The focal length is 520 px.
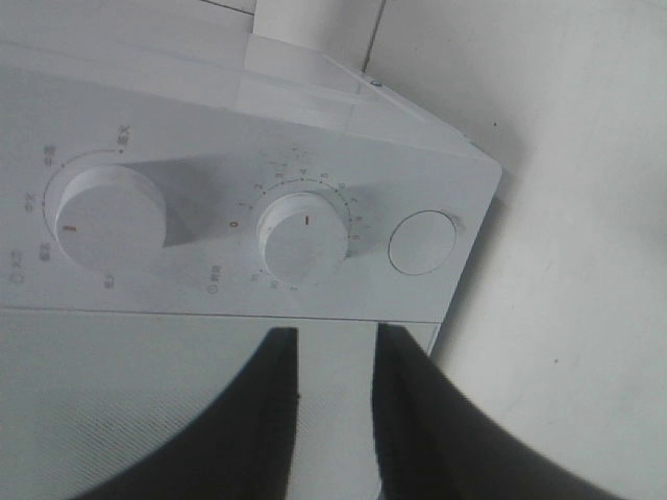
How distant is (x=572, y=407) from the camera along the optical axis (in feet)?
0.71

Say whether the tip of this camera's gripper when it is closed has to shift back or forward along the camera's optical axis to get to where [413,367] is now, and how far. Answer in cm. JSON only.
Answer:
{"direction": "back", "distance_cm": 2.5}

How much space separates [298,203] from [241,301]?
0.06 metres

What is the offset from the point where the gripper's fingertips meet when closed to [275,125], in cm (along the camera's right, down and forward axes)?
(-2.3, -7.3, 8.5)

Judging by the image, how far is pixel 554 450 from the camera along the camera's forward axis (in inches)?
8.75

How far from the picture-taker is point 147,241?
0.639 feet

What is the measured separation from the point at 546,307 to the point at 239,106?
0.16 meters

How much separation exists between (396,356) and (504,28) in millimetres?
247

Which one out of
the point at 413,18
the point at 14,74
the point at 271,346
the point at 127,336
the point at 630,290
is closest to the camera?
the point at 271,346

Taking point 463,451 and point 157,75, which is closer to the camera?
point 463,451

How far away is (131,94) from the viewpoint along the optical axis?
7.31 inches

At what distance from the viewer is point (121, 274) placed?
215mm

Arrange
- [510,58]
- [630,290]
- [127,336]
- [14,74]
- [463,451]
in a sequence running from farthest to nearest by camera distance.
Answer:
[510,58], [127,336], [630,290], [14,74], [463,451]

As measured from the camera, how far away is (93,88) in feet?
0.60

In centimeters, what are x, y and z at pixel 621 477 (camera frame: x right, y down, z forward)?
(10.5, 9.1, 19.2)

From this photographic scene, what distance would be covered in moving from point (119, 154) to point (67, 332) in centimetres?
8.3

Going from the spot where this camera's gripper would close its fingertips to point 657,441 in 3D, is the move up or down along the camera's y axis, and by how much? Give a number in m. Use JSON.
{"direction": "down", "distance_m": 0.041}

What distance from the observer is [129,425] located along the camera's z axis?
25.2cm

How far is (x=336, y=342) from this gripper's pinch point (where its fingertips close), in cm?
14.6

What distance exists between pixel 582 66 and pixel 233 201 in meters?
0.16

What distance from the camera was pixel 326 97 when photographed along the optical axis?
276mm

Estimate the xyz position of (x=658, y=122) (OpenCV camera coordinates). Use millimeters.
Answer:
(120, -40, 194)

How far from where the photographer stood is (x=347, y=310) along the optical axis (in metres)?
0.26

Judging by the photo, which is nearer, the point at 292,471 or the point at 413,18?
the point at 292,471

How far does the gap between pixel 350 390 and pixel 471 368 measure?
66mm

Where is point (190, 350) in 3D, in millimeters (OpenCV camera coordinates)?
(-67, 56, 242)

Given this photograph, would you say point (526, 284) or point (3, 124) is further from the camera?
point (526, 284)
